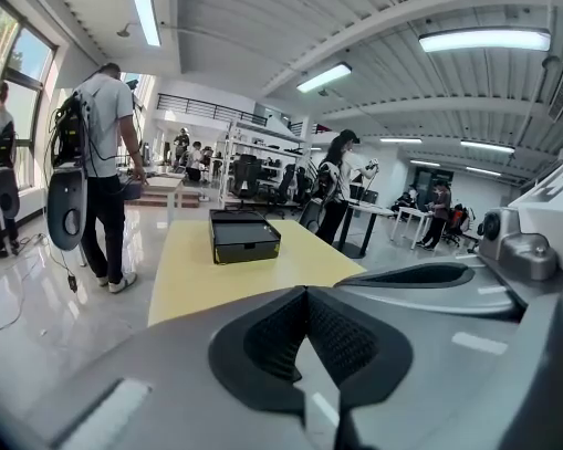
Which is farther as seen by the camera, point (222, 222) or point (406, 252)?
point (406, 252)

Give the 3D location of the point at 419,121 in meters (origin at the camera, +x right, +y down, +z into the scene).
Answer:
(13.750, -10.461, 11.396)

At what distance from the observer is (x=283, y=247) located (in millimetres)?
2908

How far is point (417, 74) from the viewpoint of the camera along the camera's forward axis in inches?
235.89

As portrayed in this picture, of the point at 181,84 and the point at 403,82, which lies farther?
the point at 181,84

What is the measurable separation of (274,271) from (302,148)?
1778.9cm

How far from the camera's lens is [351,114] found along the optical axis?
13.920m

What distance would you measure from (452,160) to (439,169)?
2757mm

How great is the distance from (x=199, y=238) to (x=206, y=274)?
98.6cm

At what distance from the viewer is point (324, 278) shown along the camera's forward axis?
85.79 inches

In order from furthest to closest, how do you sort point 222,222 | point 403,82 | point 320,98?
point 320,98, point 403,82, point 222,222

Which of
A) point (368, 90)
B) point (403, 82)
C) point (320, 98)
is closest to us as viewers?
point (403, 82)

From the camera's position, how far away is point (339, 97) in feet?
39.809

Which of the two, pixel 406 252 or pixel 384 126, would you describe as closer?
pixel 406 252

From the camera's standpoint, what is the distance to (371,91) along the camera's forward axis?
32.490ft

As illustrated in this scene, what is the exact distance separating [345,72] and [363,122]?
10.676 meters

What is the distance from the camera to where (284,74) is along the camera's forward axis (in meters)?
9.663

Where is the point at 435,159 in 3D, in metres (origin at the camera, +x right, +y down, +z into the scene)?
(22.084, -9.212, 16.892)

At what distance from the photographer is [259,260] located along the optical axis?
2413 millimetres

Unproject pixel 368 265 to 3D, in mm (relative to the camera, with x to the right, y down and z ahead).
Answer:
(5378, 2672, 9455)

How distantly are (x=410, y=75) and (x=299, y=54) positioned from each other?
7.707 meters

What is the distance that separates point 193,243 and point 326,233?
668.9cm

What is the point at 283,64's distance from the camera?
873.7 centimetres
